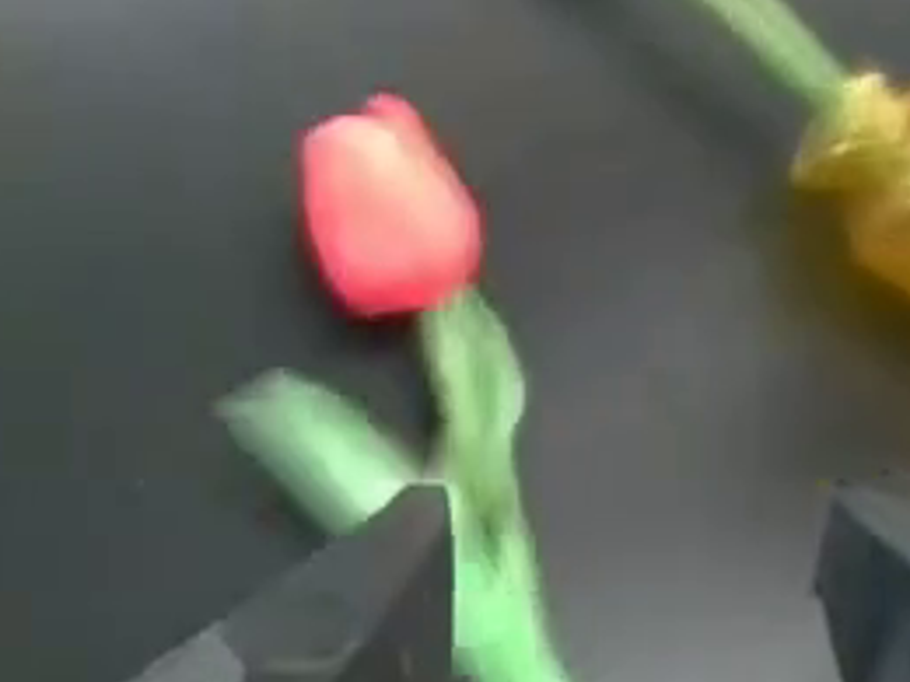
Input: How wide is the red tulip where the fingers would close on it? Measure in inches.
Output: 1.4
